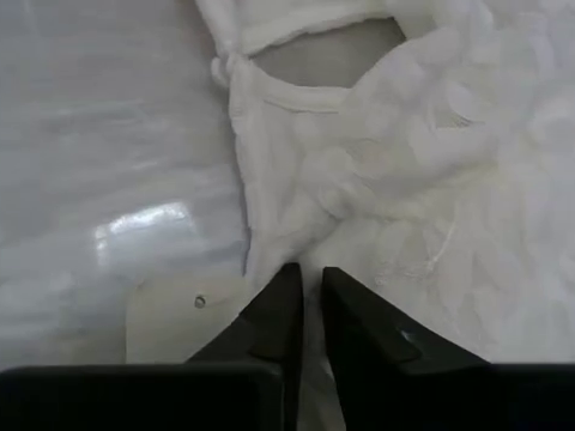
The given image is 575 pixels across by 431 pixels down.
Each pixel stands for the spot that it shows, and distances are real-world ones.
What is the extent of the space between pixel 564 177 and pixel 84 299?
0.150 metres

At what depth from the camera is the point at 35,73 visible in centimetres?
8.4

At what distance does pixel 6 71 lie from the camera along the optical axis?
8.3 cm

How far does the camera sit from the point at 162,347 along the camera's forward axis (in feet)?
0.285

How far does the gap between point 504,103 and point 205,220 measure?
0.339 ft

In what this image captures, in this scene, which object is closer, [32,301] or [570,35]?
[32,301]

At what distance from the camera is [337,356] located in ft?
0.282

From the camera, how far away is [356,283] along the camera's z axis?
0.305ft

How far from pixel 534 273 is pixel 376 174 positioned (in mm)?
62

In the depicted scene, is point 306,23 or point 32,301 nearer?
point 32,301

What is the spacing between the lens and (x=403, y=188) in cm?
11.3

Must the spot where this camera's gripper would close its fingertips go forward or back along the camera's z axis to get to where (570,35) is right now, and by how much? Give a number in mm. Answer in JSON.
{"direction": "forward", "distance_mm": 29}

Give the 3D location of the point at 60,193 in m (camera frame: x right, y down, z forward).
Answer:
(-0.049, -0.005, 0.082)

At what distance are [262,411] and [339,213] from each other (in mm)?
75

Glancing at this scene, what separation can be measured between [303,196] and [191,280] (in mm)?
37

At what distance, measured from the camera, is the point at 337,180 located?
0.352ft

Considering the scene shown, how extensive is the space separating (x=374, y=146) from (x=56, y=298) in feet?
0.291

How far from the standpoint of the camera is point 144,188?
3.52 inches

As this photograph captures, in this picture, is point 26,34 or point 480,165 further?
point 480,165

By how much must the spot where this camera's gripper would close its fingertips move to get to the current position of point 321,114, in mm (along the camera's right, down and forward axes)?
(4, -49, 3)

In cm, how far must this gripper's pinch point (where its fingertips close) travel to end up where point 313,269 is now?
0.8

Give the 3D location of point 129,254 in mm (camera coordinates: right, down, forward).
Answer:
(-36, 9, 86)

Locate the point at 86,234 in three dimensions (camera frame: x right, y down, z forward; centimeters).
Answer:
(-4.4, 0.4, 8.2)

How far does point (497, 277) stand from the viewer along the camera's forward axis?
4.67 inches

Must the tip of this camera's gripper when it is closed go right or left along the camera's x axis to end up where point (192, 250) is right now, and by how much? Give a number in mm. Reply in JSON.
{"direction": "left", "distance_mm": 29}
